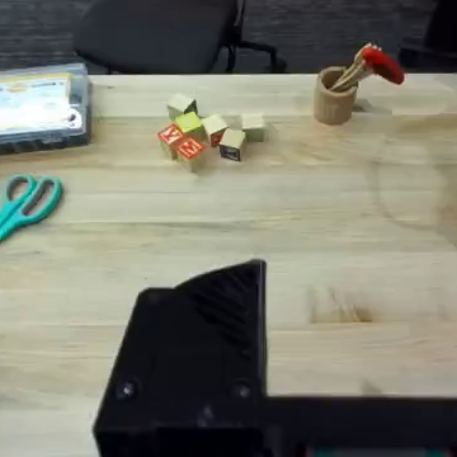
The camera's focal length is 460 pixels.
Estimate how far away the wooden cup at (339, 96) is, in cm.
64.9
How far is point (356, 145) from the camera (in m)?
0.664
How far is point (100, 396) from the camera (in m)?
0.499
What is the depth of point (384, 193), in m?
0.625
